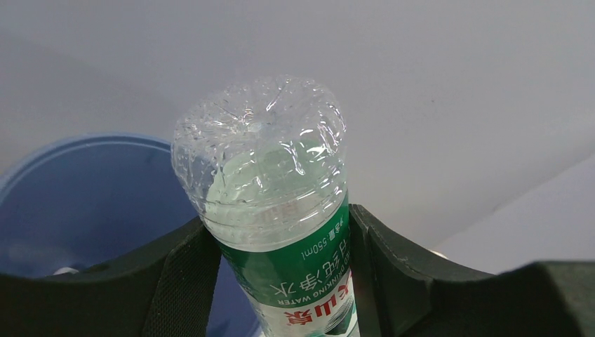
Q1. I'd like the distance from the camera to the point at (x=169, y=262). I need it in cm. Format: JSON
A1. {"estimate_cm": 8.3}

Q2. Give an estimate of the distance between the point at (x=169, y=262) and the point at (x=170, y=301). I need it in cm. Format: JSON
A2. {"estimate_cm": 1.1}

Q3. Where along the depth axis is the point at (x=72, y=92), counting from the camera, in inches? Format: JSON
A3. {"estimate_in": 15.5}

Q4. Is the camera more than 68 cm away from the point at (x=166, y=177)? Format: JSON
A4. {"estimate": false}

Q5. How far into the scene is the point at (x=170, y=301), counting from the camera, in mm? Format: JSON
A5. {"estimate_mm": 84}

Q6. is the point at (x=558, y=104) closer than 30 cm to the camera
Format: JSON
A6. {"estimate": false}

